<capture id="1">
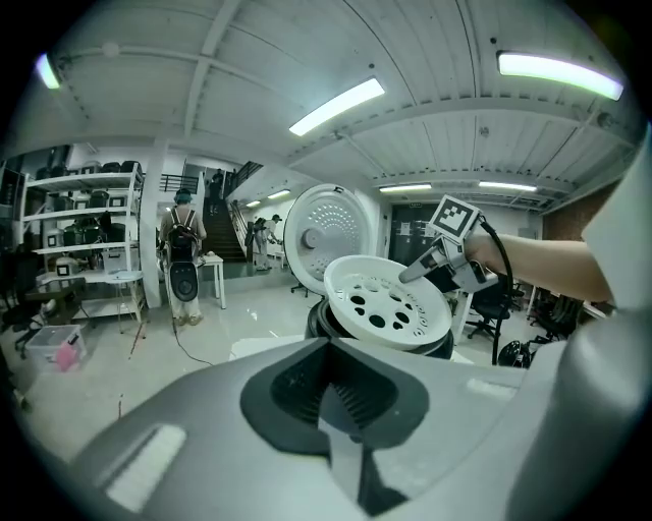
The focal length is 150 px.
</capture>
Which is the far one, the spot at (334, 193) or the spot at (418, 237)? The spot at (418, 237)
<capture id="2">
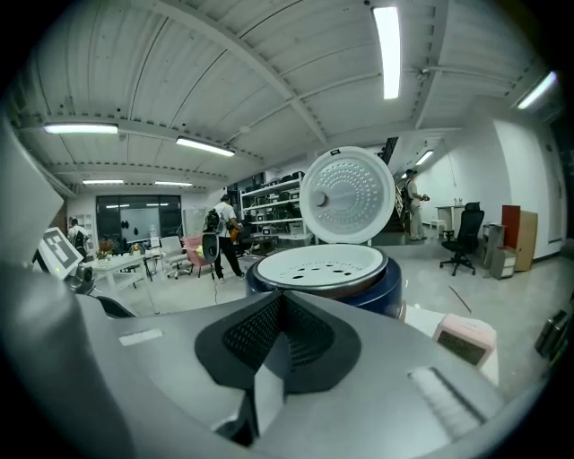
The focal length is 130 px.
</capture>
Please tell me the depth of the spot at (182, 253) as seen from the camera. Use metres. 2.72 m
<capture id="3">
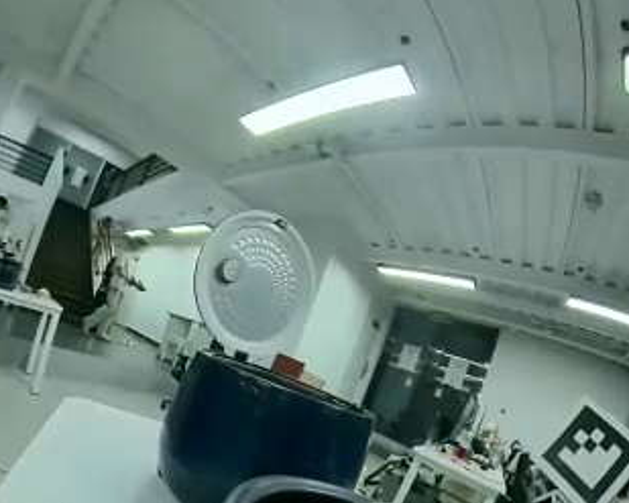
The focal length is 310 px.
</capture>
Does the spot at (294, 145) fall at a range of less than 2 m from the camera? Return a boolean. False
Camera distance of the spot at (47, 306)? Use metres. 1.69 m
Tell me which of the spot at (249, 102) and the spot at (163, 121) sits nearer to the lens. The spot at (249, 102)
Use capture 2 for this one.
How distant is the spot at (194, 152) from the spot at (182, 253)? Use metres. 2.43 m
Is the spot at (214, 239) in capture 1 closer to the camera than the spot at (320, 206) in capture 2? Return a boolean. False
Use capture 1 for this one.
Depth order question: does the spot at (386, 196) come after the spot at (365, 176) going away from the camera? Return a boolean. True
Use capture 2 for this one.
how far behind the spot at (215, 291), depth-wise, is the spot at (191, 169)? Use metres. 1.69 m
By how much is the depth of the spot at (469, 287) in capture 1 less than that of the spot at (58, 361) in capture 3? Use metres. 2.10 m
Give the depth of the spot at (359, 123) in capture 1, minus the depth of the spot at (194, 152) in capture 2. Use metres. -0.98 m
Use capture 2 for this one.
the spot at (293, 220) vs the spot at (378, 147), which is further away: The spot at (378, 147)
